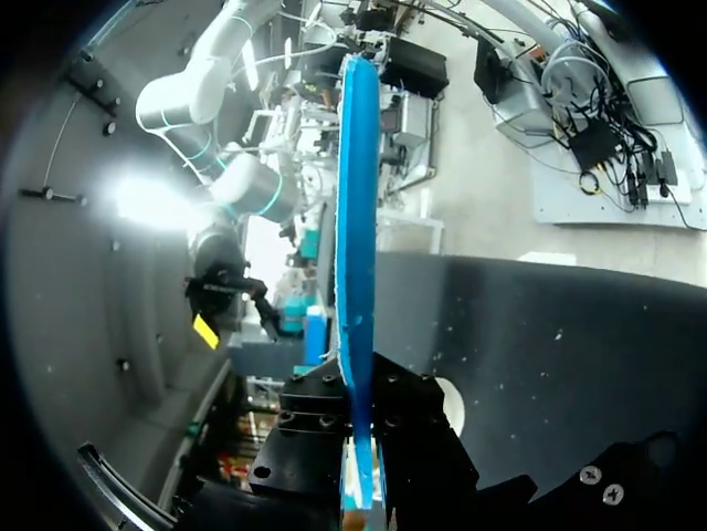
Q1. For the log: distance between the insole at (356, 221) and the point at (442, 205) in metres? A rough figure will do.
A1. approx. 1.7 meters

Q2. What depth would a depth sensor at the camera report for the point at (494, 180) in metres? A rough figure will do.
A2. approx. 1.0 meters

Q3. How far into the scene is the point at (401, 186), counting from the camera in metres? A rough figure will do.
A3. approx. 2.1 meters

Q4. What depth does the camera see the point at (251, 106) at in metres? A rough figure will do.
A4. approx. 3.9 meters

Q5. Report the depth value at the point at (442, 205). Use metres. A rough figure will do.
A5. approx. 1.5 meters

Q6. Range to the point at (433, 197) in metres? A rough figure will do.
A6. approx. 1.6 meters

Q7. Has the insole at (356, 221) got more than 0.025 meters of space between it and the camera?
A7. yes

